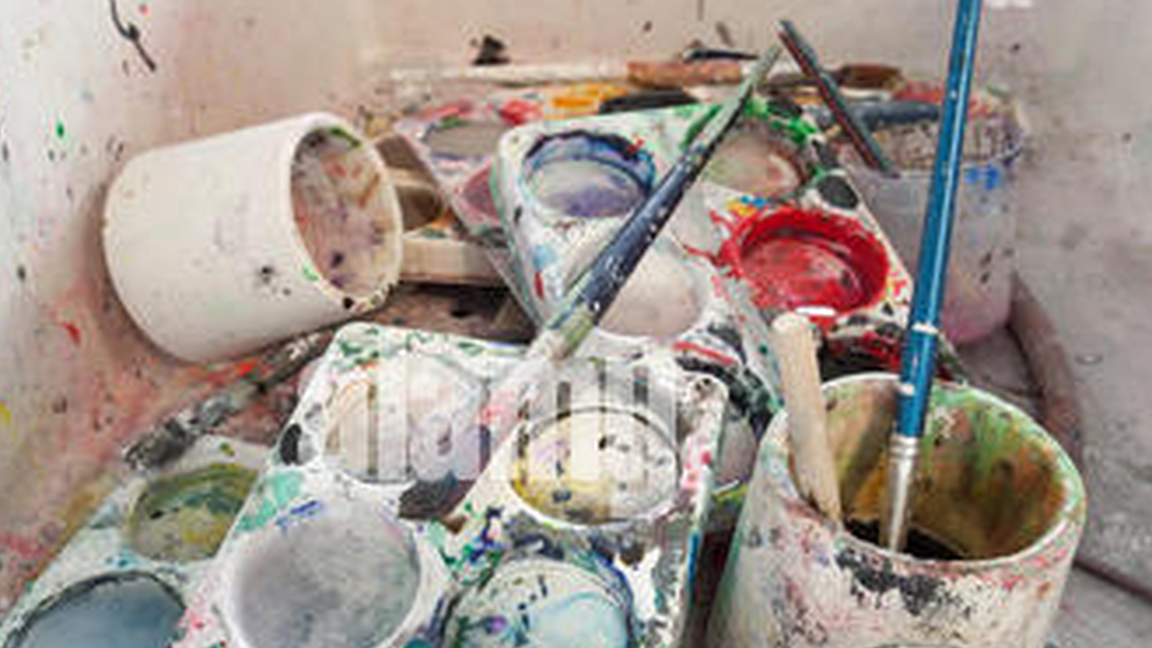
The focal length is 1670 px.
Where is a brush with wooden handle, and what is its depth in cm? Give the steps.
Location: (568, 320)
Opposite edges: (414, 516), (779, 50)
Span in the image = √((779 − 414)² + (516 − 50)²) = 592 px
Physical span ≈ 17.4 cm
Distance = focal length × physical span ÷ span in the image = 1670 × 17.4 ÷ 592 = 49.1 cm
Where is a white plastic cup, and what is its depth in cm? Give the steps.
Location: (253, 236)
Opposite edges: (110, 271), (397, 204)
Span in the image = √((397 − 110)² + (271 − 204)²) = 295 px
Physical span ≈ 10.1 cm
Distance = focal length × physical span ÷ span in the image = 1670 × 10.1 ÷ 295 = 57.2 cm
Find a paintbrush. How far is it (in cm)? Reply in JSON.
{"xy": [929, 274], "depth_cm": 44.0}
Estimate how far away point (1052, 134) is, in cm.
75.3
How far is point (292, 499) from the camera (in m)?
0.483
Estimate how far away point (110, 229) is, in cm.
57.4
